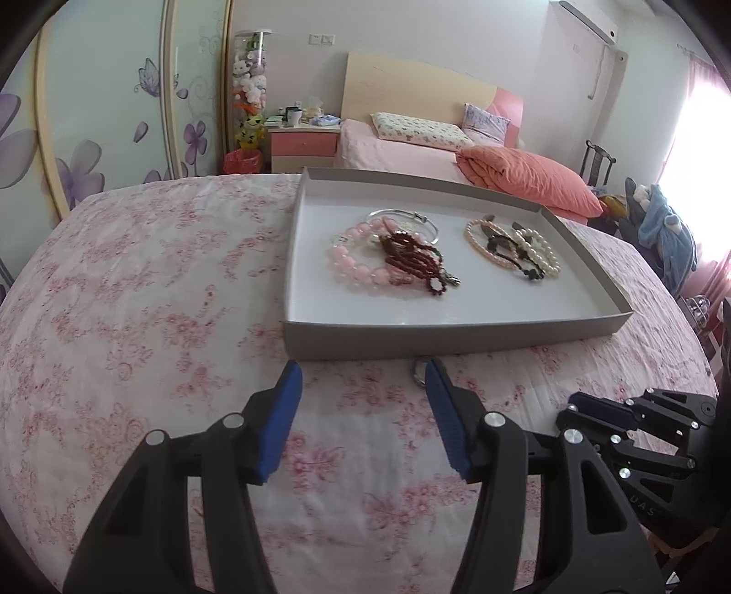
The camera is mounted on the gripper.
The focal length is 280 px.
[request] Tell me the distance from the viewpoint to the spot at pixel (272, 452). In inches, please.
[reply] 2.9 in
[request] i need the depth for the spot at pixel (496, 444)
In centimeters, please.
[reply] 6.5 cm
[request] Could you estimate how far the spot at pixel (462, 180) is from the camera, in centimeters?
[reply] 125.7 cm
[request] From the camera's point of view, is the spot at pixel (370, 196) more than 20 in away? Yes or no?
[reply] No
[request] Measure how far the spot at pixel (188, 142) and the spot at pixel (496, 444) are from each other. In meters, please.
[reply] 1.763 m
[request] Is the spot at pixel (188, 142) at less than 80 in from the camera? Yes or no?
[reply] Yes
